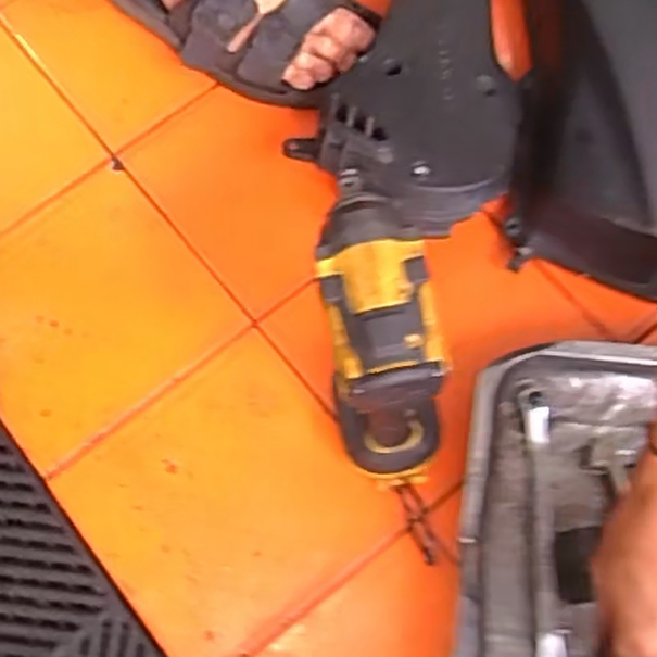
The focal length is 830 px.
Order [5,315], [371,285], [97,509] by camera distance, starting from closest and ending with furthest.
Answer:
1. [371,285]
2. [97,509]
3. [5,315]

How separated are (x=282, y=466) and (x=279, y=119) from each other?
30.0 centimetres

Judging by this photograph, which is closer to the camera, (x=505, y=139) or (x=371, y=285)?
(x=371, y=285)

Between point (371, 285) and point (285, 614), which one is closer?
point (371, 285)

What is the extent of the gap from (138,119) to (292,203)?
243mm

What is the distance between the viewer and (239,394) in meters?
0.638

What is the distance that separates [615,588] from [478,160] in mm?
358

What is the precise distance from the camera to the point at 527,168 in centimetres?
66.2

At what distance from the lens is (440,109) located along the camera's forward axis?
66.9 centimetres

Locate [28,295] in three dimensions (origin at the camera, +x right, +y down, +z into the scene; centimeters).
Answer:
(-24.1, -2.3, 69.4)

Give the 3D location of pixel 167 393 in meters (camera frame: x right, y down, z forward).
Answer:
(-0.124, 0.052, 0.648)

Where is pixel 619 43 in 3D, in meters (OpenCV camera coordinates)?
(0.209, -0.199, 0.632)

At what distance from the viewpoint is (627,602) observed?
0.402m

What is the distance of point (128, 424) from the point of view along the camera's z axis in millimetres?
637

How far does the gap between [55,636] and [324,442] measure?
0.774ft

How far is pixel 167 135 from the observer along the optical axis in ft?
2.436

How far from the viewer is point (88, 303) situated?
691 mm

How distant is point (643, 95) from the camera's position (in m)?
0.613

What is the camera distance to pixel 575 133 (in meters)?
0.637

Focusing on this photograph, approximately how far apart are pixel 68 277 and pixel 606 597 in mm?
491

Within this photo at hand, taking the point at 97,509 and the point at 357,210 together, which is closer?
the point at 357,210

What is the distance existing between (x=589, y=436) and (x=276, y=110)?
0.374 m

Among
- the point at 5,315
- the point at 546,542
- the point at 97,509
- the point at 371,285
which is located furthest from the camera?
the point at 5,315
